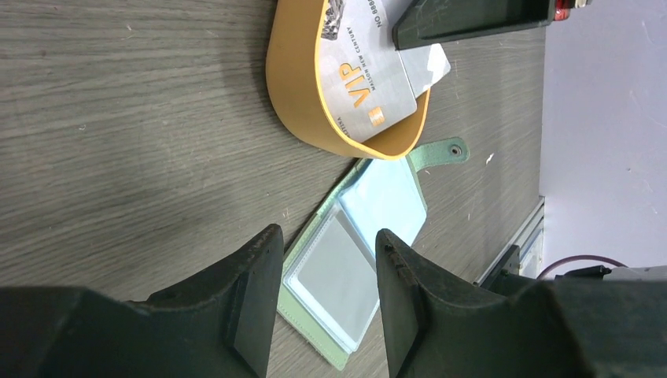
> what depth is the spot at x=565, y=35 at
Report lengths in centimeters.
58.3 cm.
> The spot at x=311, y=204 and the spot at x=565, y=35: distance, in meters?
0.623 m.
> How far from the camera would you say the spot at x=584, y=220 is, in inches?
26.0 in.
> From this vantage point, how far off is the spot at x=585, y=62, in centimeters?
57.6 cm.
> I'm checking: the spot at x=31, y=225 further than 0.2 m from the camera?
No.
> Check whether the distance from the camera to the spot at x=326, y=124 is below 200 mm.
Yes.
